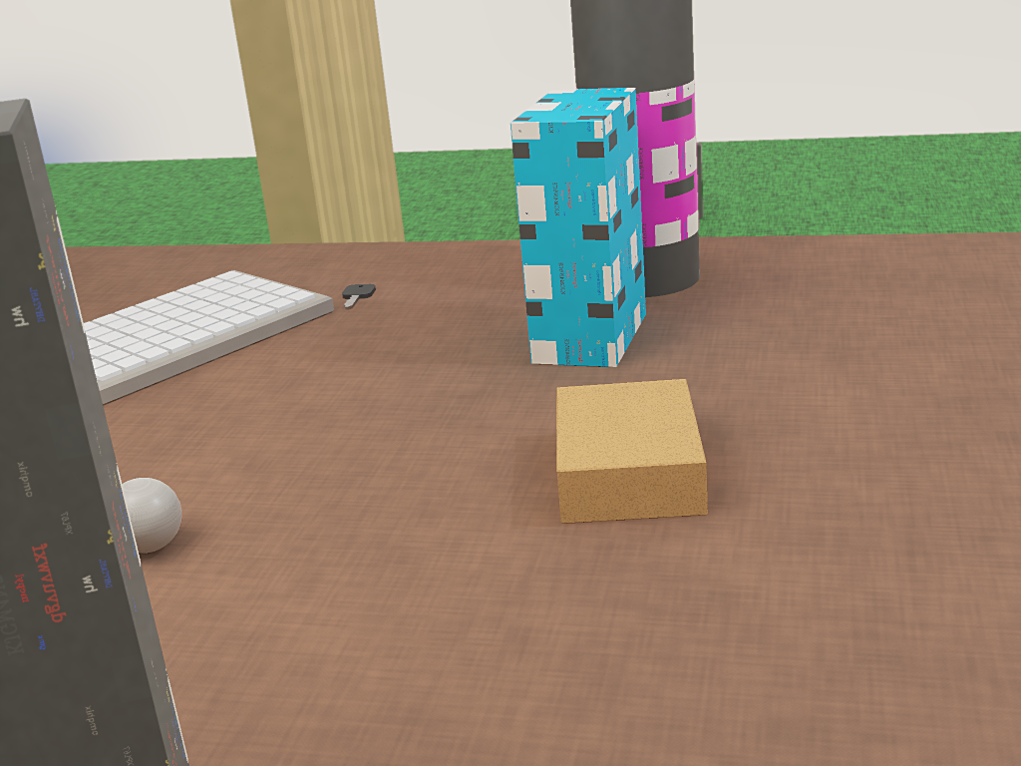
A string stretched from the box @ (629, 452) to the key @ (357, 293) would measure 16.3 inches.
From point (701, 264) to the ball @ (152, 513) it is 20.7 inches.
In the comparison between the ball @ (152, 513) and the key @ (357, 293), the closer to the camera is the ball.
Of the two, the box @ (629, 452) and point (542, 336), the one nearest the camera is the box @ (629, 452).
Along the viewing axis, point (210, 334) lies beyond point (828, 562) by 12.3 inches.
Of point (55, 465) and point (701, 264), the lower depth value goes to point (55, 465).
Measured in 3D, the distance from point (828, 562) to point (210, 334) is 19.7 inches.
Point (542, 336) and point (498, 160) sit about 171.0 inches from each other.
